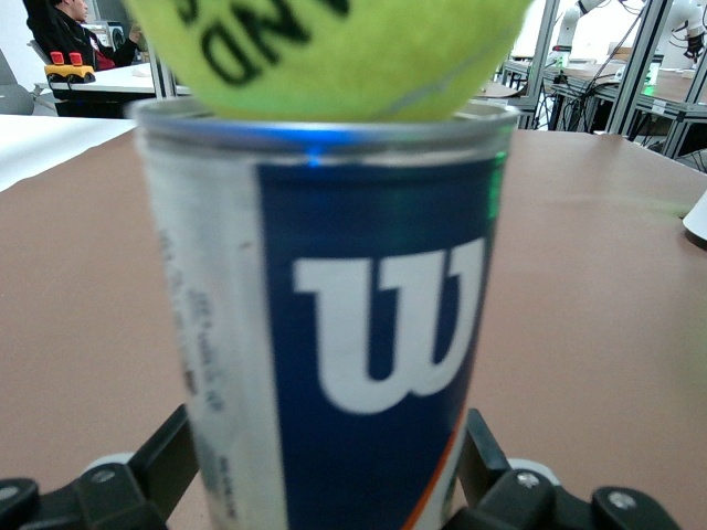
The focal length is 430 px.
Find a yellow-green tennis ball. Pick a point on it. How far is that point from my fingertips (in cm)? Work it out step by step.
Where the fingertips would meet: at (330, 431), depth ≈ 16.4 cm
Yellow-green tennis ball: at (261, 60), depth ≈ 6.9 cm
Ahead = object depth − fingertip depth = 6.9 − 16.4 = -9.5 cm
Right of the fingertips ≈ -0.5 cm
Down from the fingertips ≈ -9.6 cm
Total distance = √(ahead² + right² + down²) = √((-9.5)² + (-0.5)² + (-9.6)²) = 13.5 cm
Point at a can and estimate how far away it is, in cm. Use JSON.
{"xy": [327, 245], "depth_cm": 7.2}
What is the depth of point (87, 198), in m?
0.594
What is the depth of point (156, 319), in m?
0.363
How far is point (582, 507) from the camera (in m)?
0.102
